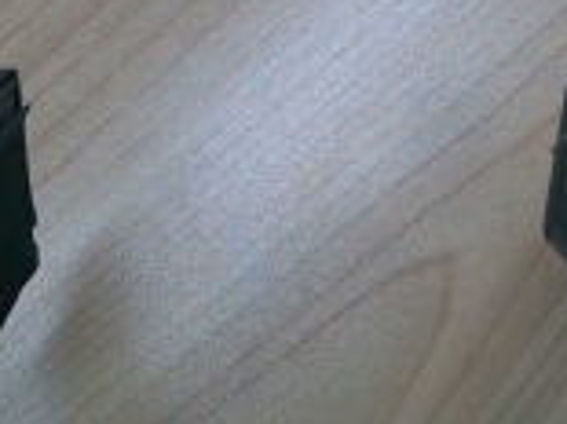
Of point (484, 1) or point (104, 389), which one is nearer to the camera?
point (104, 389)

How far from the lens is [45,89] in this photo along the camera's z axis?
0.134 meters

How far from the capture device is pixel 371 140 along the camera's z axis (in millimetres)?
133

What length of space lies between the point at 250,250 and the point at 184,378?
0.022 m

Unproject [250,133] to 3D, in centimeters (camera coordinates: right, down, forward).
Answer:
(-0.6, -1.3, 13.3)

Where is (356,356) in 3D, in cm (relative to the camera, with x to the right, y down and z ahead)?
(1.1, 2.1, 12.3)

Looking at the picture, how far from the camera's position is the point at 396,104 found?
135 mm

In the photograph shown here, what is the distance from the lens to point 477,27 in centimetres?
14.0

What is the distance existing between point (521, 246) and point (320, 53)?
1.82 inches

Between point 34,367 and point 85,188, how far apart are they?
29 millimetres

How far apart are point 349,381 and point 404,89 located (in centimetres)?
5.0

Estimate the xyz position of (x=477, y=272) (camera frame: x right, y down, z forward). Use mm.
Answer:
(30, 9, 127)

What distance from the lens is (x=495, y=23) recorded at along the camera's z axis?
0.140 meters

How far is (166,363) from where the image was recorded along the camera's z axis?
0.398 feet

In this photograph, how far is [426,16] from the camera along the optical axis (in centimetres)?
14.0

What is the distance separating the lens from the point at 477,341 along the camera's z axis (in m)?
0.124

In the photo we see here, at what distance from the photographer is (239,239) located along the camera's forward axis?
12.7 centimetres

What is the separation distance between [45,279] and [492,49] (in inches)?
3.34
